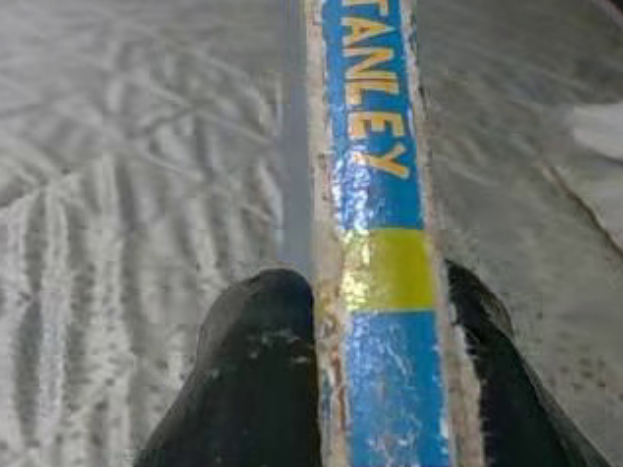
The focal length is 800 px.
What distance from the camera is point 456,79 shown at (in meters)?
0.891

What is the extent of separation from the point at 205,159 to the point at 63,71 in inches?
7.54

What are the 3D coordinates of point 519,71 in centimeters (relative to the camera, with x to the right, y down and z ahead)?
(23.8, -18.5, 92.6)

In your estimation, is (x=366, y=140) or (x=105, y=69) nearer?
(x=366, y=140)

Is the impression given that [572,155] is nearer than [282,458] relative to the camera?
No

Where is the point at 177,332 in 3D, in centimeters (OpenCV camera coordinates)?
(-9.0, 6.7, 53.7)

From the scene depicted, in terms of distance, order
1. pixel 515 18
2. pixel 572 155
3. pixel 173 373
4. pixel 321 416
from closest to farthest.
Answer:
pixel 321 416 < pixel 173 373 < pixel 572 155 < pixel 515 18

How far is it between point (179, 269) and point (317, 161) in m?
0.523

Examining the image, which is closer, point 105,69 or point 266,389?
point 266,389

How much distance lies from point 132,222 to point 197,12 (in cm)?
38.4

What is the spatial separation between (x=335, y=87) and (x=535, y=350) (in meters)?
0.545

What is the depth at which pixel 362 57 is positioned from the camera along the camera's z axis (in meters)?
0.075

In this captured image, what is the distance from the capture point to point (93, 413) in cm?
47.6

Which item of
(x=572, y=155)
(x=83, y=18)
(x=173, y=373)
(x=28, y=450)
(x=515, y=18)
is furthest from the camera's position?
(x=515, y=18)

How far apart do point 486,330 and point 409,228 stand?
0.048 ft

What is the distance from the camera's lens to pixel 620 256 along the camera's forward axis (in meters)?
0.688

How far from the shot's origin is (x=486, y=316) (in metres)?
0.076

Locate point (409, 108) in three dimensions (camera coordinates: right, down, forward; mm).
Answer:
(9, -11, 72)

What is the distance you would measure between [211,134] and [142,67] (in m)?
0.131

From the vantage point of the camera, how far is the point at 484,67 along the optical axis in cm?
92.2

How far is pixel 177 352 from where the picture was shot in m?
0.522

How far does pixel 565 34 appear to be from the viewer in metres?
1.026

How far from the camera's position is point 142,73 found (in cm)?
79.7
